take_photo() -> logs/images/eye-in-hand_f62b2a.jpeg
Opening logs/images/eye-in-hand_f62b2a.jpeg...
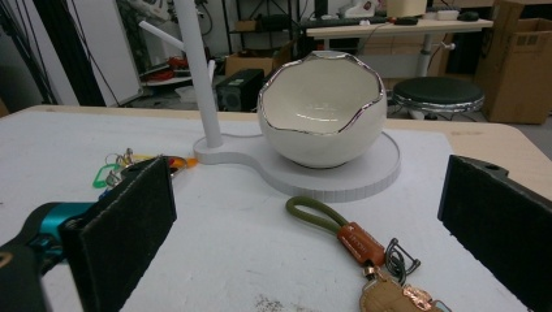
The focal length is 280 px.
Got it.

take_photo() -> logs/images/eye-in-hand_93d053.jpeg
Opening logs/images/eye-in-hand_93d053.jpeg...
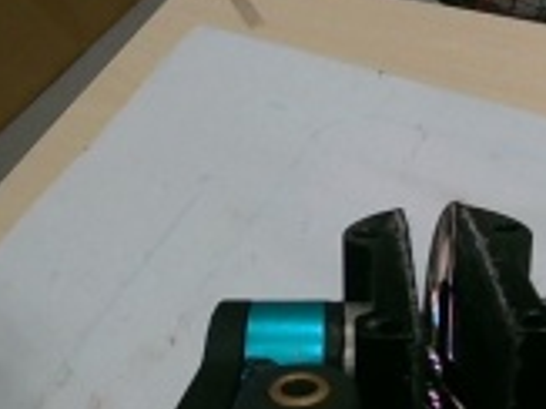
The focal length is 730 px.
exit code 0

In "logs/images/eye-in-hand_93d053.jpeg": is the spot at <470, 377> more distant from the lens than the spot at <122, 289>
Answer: No
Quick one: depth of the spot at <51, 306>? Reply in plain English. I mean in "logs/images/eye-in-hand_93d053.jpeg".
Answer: About 19.1 inches.
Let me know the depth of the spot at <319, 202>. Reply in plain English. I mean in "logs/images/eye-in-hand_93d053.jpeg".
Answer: 16.9 inches or so.
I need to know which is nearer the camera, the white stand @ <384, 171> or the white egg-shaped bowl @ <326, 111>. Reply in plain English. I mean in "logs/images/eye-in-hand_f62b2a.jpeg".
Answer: That's the white stand.
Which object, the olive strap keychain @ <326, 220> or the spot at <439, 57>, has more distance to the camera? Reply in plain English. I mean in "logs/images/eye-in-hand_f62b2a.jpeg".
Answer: My answer is the spot at <439, 57>.
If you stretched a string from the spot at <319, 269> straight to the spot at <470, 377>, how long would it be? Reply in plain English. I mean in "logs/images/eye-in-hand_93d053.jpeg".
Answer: That's roughly 12.1 inches.
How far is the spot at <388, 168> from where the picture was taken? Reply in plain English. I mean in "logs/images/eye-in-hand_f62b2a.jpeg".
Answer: 11.9 inches, roughly.
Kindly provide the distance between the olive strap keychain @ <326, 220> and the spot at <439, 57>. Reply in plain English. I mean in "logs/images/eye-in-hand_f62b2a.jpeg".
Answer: Somewhere around 93.2 inches.
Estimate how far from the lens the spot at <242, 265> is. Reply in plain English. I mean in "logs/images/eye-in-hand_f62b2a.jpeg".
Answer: The depth is 8.8 inches.
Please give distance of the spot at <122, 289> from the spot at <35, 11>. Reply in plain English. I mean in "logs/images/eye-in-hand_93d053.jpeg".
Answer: roughly 62.8 inches
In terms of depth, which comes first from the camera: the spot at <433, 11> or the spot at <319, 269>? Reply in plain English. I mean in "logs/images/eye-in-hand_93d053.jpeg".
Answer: The spot at <319, 269>, by the look of it.
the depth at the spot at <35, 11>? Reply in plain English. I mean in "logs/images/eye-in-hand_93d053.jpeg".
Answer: Looks like 74.4 inches.
